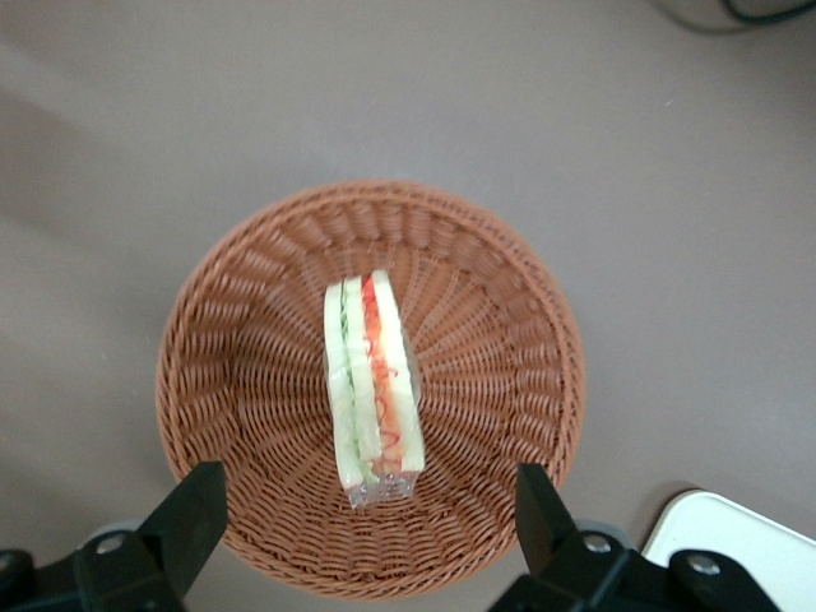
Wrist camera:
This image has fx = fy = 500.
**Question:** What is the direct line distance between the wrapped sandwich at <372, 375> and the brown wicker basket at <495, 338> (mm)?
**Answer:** 125 mm

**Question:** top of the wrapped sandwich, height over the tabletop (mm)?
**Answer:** 130 mm

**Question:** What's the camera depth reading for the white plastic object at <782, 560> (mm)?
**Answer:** 422 mm

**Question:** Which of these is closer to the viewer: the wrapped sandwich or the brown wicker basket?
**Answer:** The wrapped sandwich

